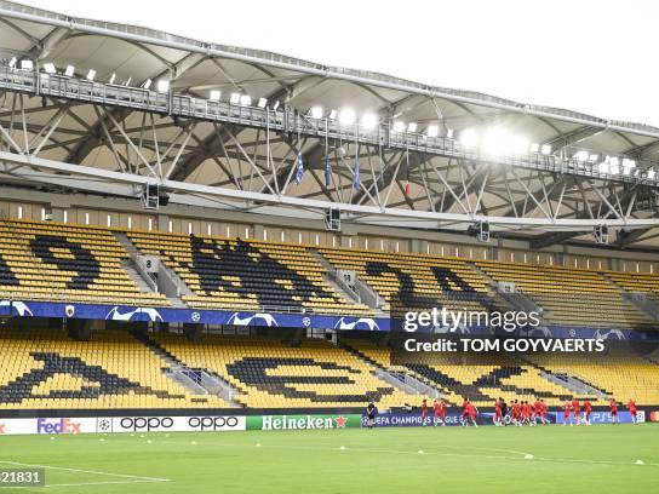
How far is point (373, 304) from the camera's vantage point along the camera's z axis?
65.3 metres

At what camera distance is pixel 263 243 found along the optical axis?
67354 millimetres

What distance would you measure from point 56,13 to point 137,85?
27.6ft

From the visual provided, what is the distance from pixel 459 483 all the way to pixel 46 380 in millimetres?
32846

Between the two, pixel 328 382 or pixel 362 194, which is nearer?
pixel 328 382

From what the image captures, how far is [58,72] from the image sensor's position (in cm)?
5327

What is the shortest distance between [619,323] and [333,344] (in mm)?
20808

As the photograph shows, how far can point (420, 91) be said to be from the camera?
5806cm

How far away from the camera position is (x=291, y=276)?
213ft

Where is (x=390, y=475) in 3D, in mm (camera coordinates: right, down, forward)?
(1258, 4698, 22867)

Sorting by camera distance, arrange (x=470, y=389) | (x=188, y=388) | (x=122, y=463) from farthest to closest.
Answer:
(x=470, y=389), (x=188, y=388), (x=122, y=463)

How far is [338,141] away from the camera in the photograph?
2341 inches

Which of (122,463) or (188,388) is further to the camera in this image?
(188,388)

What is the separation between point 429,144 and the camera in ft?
201

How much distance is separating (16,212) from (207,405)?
1655cm

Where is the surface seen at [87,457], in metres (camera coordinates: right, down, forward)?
(-6.47, 5.63, 29.73)

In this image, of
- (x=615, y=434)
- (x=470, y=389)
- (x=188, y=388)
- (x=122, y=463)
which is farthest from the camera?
(x=470, y=389)

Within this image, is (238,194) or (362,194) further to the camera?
(362,194)

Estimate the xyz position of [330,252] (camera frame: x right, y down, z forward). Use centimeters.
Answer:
(4, 34, 6969)

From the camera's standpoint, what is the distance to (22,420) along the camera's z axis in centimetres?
4574

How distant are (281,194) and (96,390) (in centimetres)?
1376

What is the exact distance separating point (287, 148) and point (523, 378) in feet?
65.0

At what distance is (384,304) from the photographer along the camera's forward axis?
65144mm
